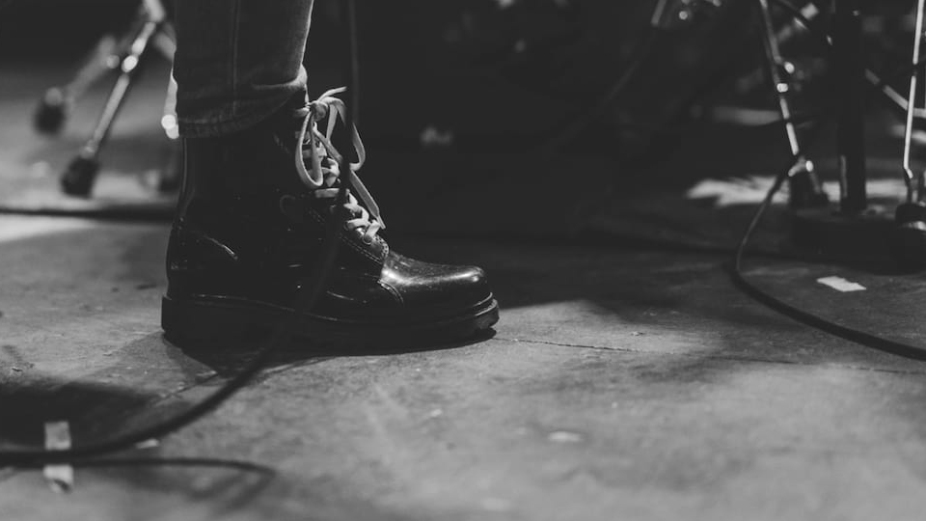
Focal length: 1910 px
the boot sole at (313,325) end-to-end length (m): 0.29
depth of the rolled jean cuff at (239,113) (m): 1.66
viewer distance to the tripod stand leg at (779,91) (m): 2.19
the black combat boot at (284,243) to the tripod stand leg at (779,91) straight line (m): 0.76
